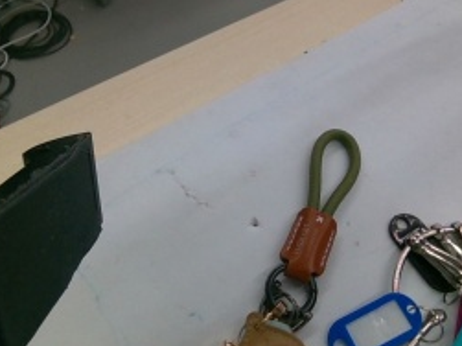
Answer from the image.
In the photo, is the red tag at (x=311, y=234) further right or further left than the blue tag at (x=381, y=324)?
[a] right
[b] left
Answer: [b]
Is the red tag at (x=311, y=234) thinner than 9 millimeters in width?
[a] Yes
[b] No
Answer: [b]
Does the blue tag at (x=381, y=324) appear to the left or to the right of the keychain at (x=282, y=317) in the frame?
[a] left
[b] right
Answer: [b]
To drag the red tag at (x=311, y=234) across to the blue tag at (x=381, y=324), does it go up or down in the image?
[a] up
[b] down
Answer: [b]
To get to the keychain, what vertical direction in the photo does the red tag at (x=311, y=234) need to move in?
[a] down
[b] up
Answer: [a]
